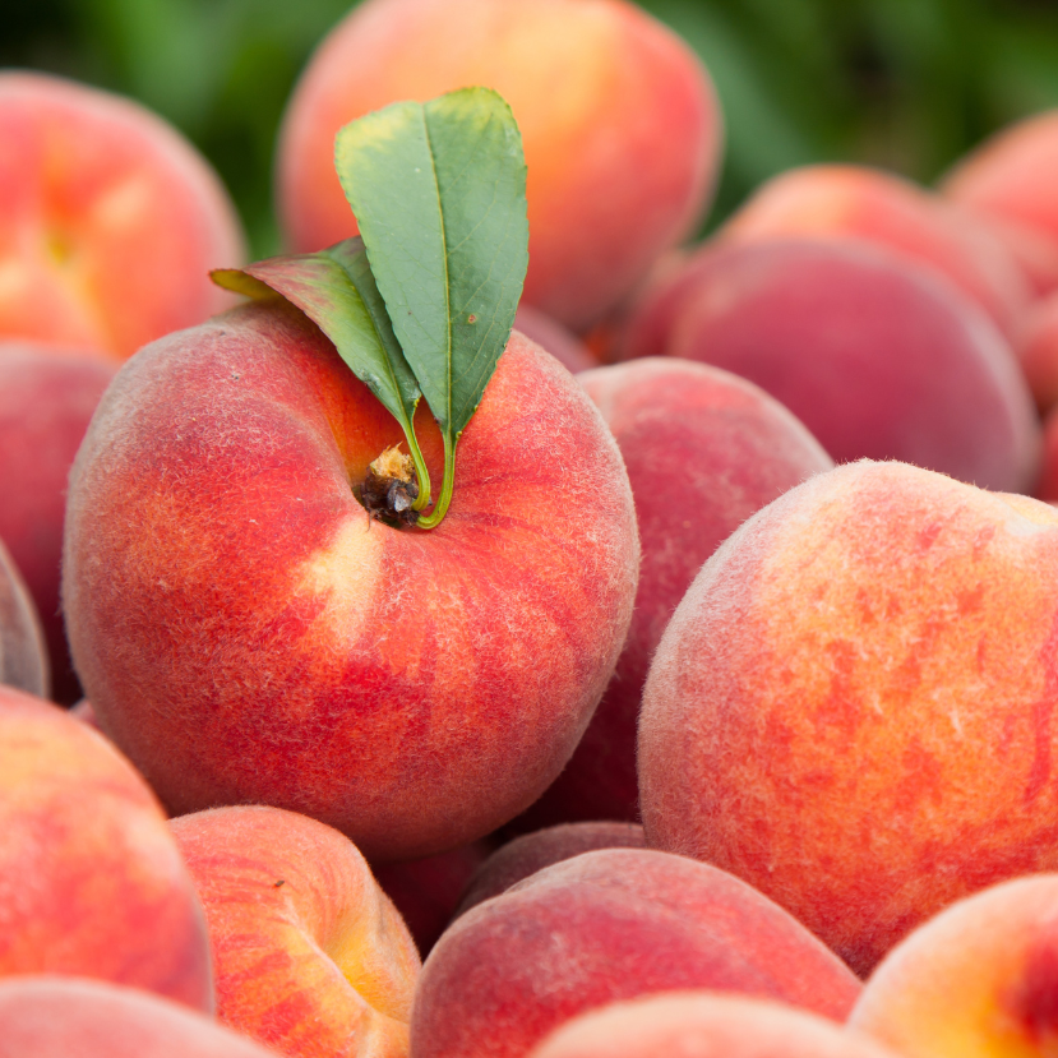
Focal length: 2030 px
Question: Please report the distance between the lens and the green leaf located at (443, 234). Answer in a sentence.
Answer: The distance from the camera to the green leaf located at (443, 234) is 27.2 cm.

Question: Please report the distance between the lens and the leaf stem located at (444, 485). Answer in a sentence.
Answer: The distance from the camera to the leaf stem located at (444, 485) is 25.9 cm.

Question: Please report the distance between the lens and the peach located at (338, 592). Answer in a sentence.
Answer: The distance from the camera to the peach located at (338, 592) is 24.6 cm.

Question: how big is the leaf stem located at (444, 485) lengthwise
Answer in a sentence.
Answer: The physical length of the leaf stem located at (444, 485) comes to roughly 1.2 cm.

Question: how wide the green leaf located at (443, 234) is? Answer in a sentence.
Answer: The span of the green leaf located at (443, 234) from edge to edge is 2.2 cm.

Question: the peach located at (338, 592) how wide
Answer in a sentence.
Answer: The width of the peach located at (338, 592) is 7.0 cm.

